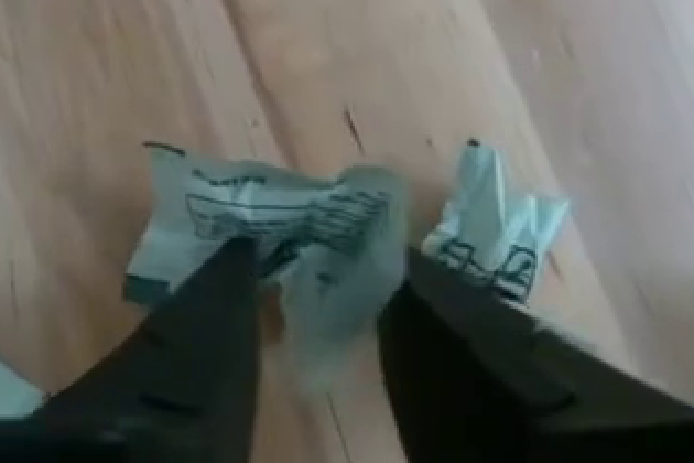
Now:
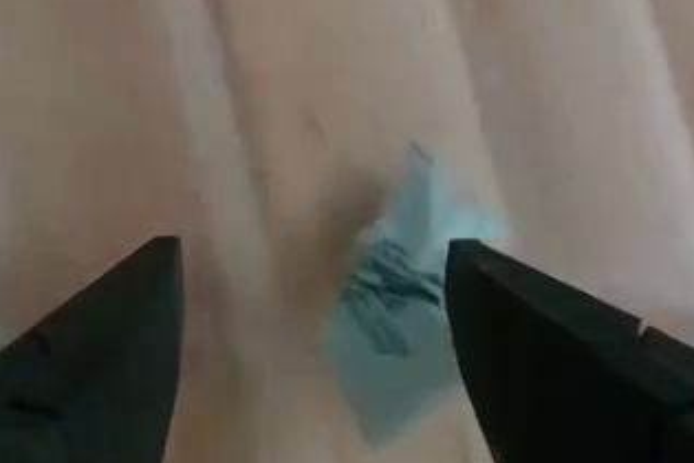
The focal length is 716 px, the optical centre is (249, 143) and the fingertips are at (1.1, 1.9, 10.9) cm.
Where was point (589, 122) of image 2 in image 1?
[639, 95]
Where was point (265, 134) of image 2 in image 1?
[303, 147]
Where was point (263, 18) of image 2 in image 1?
[287, 25]
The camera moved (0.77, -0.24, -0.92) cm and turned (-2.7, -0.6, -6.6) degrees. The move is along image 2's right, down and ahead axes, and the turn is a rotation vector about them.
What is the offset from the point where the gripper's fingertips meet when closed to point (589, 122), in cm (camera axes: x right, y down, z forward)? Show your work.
Match in image 1: (639, 95)
Lens distortion: small
Without the rotation = (639, 95) rotated by (2.7, 0.6, 6.6) degrees = (655, 107)
Parallax in x = 655 - 589 = 66 px
Pixels from centre = 655 - 249 = 406 px
Depth = (focal length × move right - pixels from centre × move ahead) / parallax = (716 × 0.77 - 406 × (-0.92)) / 66 = (551.32 - (-373.52)) / 66 = 924.84 / 66 = 14.0 cm
Right of the camera = (x - centre x) × depth / focal length = (589 - 249) × 14.0 / 716 = 6.6 cm
Down from the camera = (y - centre y) × depth / focal length = (122 - 143) × 14.0 / 716 = -0.4 cm
Offset = (right, down, depth) - fingertips = (6.6, -0.4, 14.0) - (1.1, 1.9, 10.9) = (5.5, -2.3, 3.1) cm
Between the fingers? no
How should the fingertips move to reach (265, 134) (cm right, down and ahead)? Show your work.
Match in image 1: (303, 147)
Lens distortion: small
Without the rotation = (303, 147) rotated by (2.7, 0.6, 6.6) degrees = (312, 120)
Parallax in x = 312 - 265 = 47 px
Pixels from centre = 312 - 249 = 63 px
Depth = (focal length × move right - pixels from centre × move ahead) / parallax = (716 × 0.77 - 63 × (-0.92)) / 47 = (551.32 - (-57.96)) / 47 = 609.28 / 47 = 13.0 cm
Right of the camera = (x - centre x) × depth / focal length = (265 - 249) × 13.0 / 716 = 0.3 cm
Down from the camera = (y - centre y) × depth / focal length = (134 - 143) × 13.0 / 716 = -0.2 cm
Offset = (right, down, depth) - fingertips = (0.3, -0.2, 13.0) - (1.1, 1.9, 10.9) = (-0.8, -2.1, 2.1) cm
Between the fingers? no
